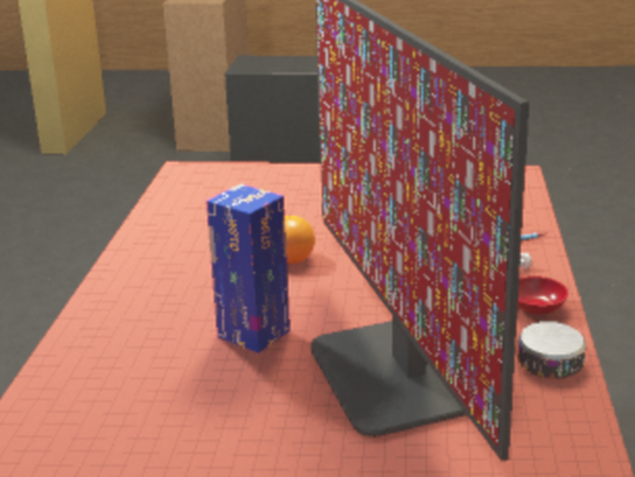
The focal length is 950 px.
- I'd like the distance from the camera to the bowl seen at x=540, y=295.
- 1341mm
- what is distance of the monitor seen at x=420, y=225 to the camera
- 1011mm
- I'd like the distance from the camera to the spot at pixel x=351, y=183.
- 1229mm
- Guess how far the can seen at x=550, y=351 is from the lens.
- 1158mm
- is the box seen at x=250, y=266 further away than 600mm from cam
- yes
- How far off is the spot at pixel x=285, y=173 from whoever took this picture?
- 1810mm
